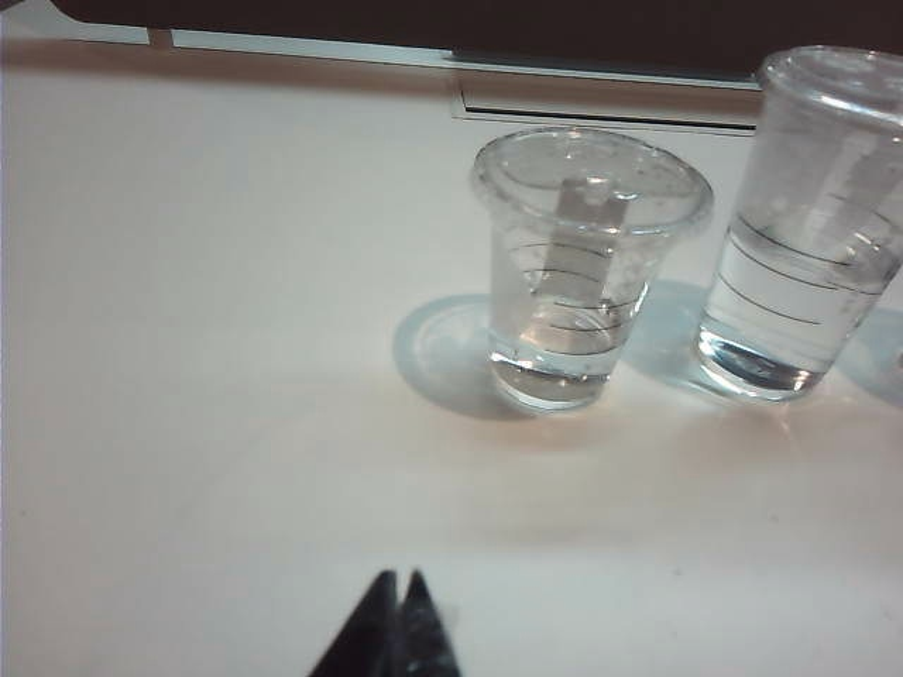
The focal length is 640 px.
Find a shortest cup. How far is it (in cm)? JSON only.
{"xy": [579, 268], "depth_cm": 24.5}
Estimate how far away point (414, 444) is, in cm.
27.6
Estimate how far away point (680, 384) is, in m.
0.33
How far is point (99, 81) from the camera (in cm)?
58.2
